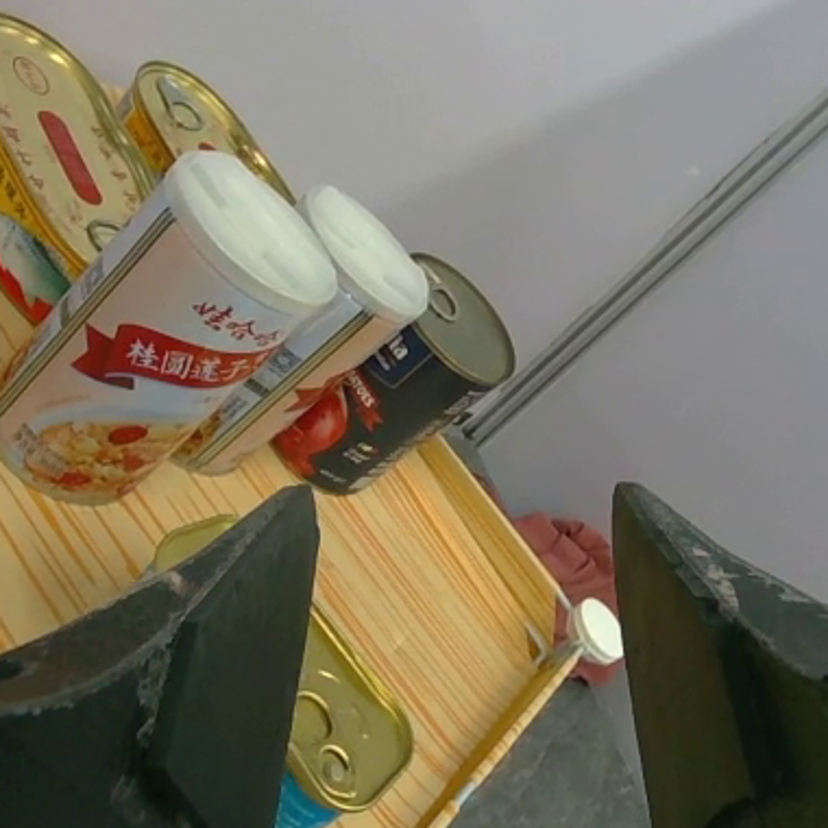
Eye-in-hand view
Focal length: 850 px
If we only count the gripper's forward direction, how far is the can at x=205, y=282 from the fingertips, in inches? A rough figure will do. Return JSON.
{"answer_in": 4}
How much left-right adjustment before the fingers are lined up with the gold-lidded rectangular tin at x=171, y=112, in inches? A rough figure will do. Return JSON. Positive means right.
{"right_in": -6}
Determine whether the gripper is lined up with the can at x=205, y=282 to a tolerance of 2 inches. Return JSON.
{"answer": false}
